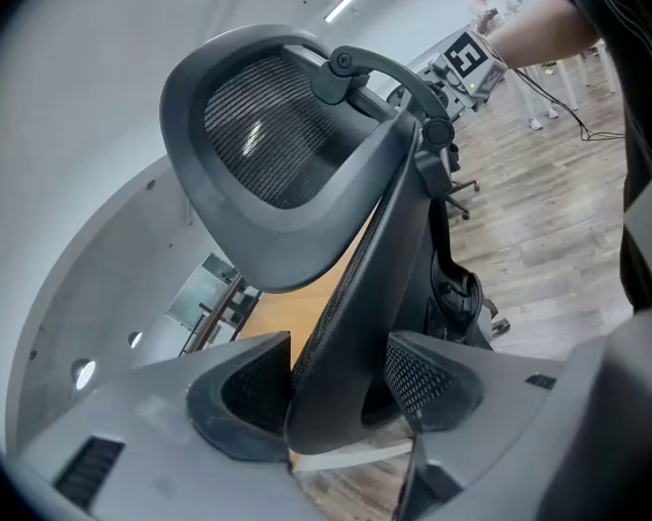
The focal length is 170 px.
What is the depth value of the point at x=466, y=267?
It's 100.1 centimeters away.
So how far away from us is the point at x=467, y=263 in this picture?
Depth: 100.9 centimeters.
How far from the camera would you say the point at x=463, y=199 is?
It's 132.5 centimeters away.
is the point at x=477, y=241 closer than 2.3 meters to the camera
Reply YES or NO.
YES
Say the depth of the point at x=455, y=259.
It's roughly 110.6 centimeters from the lens.
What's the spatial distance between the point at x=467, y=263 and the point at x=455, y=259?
roughly 10.6 centimeters
